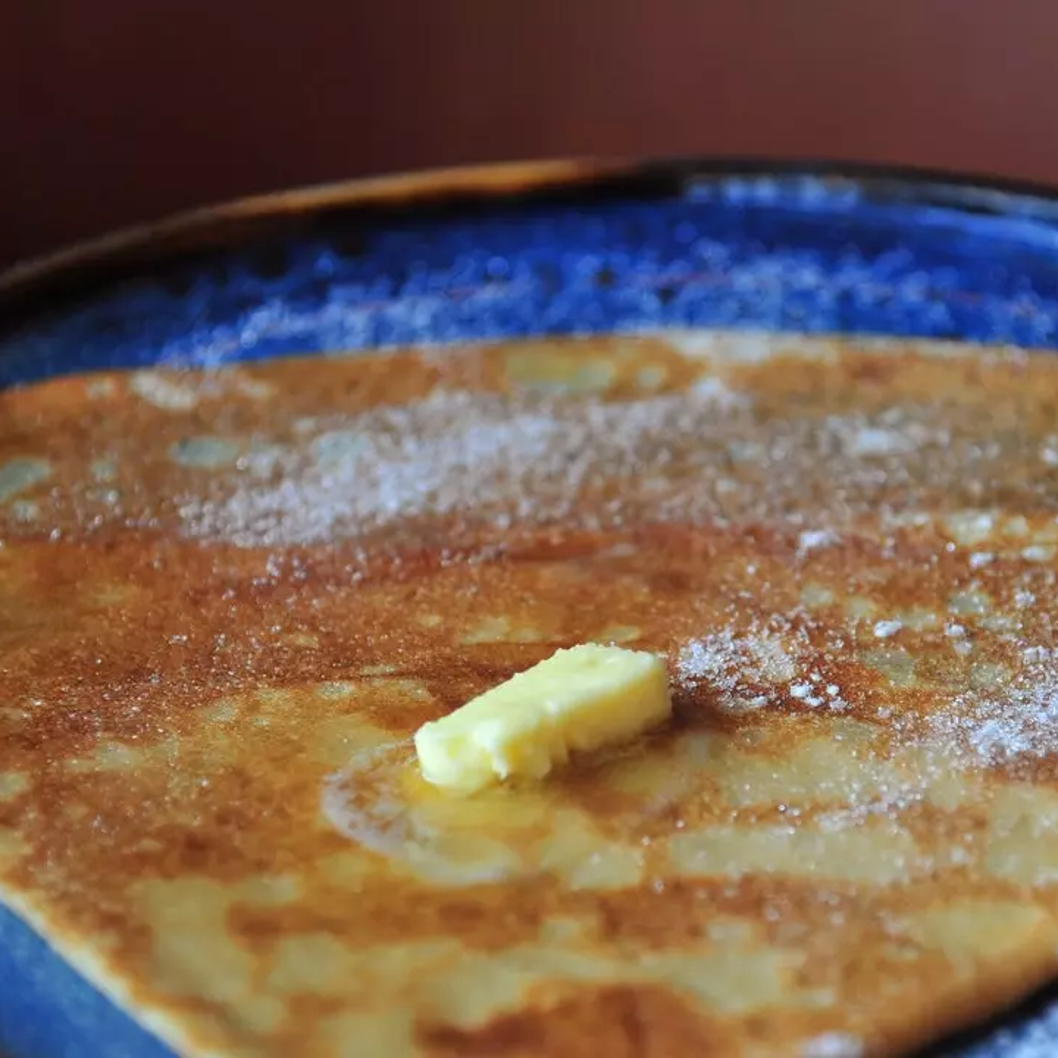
The pat of butter lies at roughly 30.7 cm from the camera.
